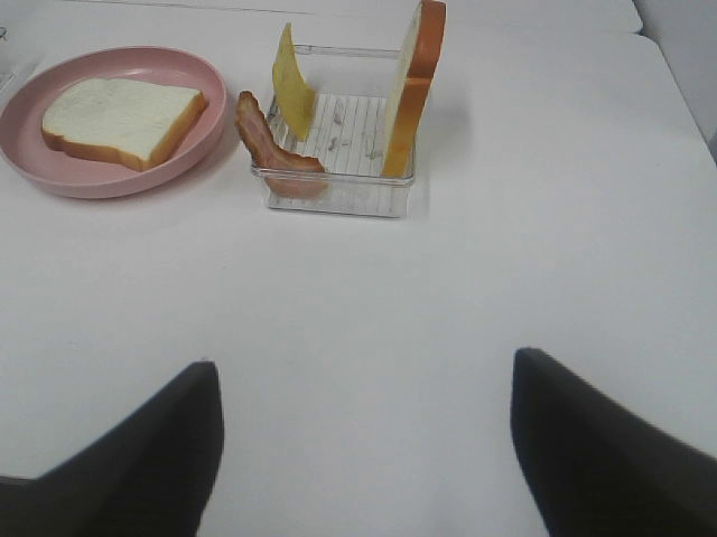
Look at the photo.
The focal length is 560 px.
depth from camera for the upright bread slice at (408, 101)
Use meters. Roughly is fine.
Approximately 0.43 meters.
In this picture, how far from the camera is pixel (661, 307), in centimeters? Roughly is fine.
Approximately 41 centimeters.
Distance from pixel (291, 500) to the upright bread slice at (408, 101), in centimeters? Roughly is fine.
Approximately 29 centimeters.
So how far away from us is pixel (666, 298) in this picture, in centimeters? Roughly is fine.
Approximately 42 centimeters.
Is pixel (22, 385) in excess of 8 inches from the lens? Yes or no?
Yes.
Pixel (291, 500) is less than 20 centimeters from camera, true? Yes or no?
No.
